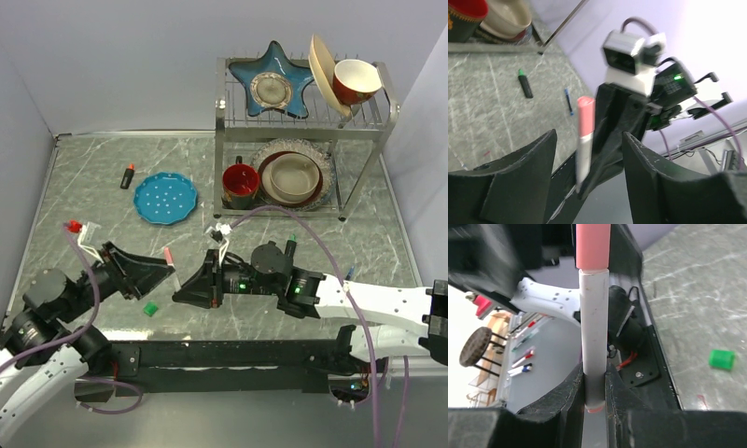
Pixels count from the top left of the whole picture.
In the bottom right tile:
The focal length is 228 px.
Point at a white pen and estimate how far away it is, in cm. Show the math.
Pixel: (592, 319)
Opposite edges: (580, 308), (607, 308)
Size in pixels = 607 − 580 = 27 px
Real size ≈ 1.2 cm
Distance = focal length × real size ÷ size in pixels = 228 × 1.2 ÷ 27 = 10.1 cm
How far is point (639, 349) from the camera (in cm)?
44.1
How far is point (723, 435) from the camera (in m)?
0.032
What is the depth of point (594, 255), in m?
0.086
